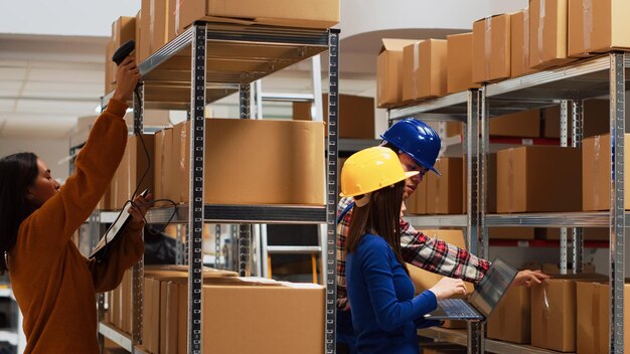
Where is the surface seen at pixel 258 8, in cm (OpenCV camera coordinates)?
(-18, -52, 300)

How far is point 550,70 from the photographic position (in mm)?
4082

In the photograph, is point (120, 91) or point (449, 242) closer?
point (120, 91)

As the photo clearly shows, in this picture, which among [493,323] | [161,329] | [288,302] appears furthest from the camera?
[493,323]

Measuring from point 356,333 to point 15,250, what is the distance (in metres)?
1.29

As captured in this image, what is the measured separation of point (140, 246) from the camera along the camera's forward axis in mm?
3975

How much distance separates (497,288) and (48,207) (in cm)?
167

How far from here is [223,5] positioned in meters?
2.96

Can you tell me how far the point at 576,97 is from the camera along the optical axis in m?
4.73

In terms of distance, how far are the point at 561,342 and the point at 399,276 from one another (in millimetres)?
1088

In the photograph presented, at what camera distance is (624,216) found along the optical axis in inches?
143

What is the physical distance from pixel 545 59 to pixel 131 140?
71.5 inches

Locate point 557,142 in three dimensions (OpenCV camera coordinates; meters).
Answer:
(1.45, -0.21, 5.78)

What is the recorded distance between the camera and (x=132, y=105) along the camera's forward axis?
506 centimetres

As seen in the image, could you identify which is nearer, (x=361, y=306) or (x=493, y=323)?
(x=361, y=306)

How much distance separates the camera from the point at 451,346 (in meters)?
5.13

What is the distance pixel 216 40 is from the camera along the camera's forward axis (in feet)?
10.2

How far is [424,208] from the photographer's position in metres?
5.37

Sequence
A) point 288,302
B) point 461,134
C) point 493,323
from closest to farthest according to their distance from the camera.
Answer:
point 288,302, point 493,323, point 461,134

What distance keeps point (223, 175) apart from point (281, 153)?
0.21 m

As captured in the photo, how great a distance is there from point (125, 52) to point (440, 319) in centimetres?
150

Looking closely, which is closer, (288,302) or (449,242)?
(288,302)

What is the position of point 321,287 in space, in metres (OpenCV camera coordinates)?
(0.02, 0.36, 3.14)
